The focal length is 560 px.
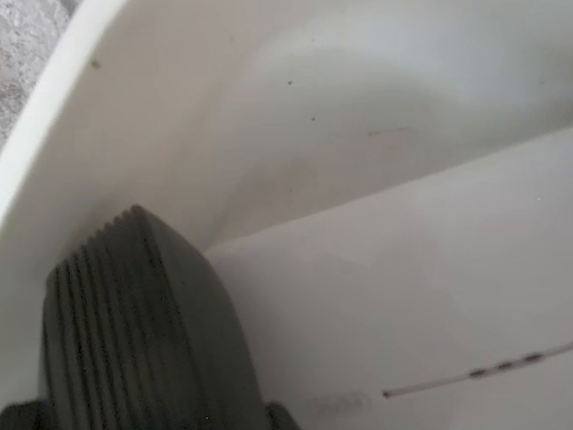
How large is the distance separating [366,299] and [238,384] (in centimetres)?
3.2

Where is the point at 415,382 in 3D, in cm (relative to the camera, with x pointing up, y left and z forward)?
(-2.5, -1.9, 10.6)

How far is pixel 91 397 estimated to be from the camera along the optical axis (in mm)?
76

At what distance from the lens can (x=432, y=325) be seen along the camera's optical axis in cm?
10.4

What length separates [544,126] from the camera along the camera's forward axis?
121 mm

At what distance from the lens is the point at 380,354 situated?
0.106m

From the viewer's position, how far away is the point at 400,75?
0.396 ft

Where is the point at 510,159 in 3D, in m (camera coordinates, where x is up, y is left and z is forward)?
(0.009, -0.035, 0.101)

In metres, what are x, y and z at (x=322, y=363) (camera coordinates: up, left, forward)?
(-0.023, -0.005, 0.107)

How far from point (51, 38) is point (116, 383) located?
105 millimetres

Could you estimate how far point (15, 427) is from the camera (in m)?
0.084

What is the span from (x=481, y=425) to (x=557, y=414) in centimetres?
1.1

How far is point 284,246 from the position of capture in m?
0.106

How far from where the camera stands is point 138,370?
3.00 inches

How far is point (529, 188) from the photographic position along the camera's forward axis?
0.102 metres
